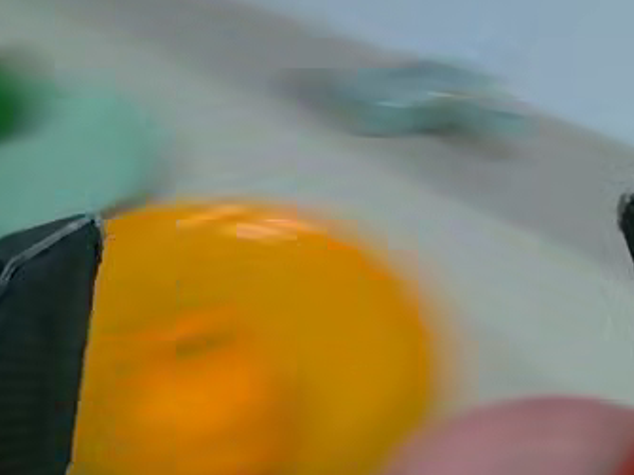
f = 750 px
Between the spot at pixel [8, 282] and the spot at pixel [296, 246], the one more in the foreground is the spot at pixel [8, 282].
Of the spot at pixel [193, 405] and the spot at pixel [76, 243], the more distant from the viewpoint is the spot at pixel [193, 405].
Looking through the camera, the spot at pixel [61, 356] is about 84 mm away.
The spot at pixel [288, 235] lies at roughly 402 mm from the camera.
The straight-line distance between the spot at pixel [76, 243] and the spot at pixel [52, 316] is 13 mm.
